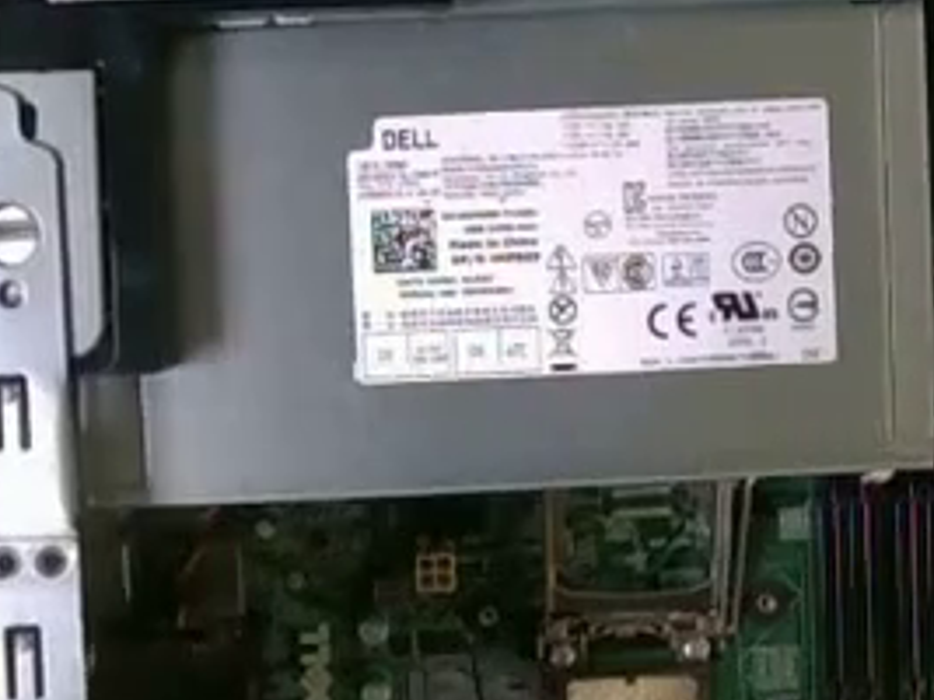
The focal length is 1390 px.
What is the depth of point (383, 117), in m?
0.222
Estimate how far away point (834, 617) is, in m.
0.366
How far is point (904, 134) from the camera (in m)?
0.223
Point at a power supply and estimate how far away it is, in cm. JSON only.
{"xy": [515, 243], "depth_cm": 22.3}
